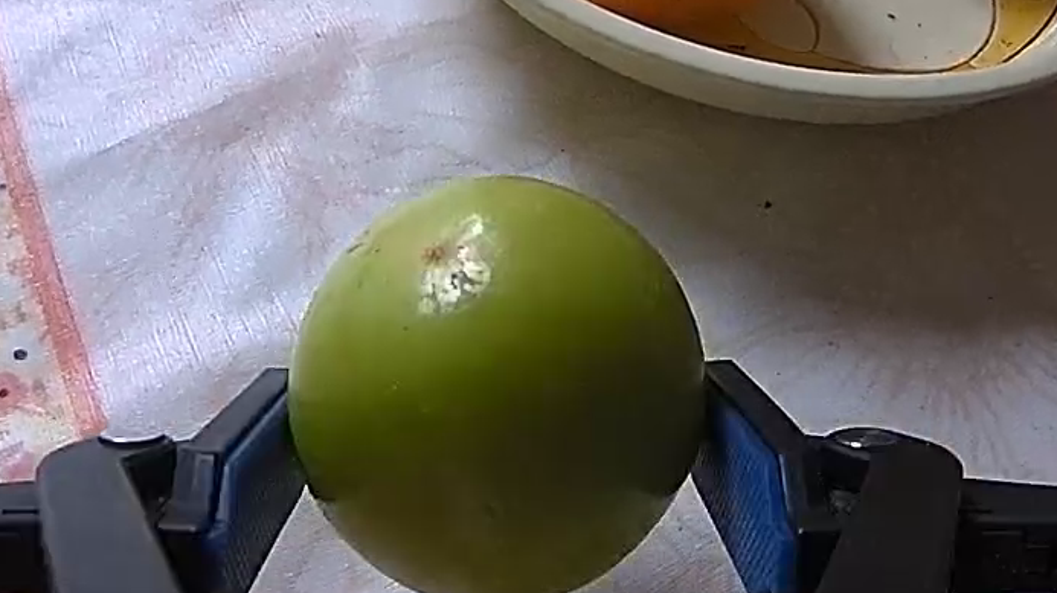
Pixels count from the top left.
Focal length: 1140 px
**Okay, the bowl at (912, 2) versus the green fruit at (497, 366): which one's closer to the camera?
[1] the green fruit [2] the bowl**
1

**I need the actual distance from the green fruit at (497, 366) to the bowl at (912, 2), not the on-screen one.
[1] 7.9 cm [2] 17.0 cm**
2

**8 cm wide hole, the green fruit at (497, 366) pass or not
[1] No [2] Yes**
2

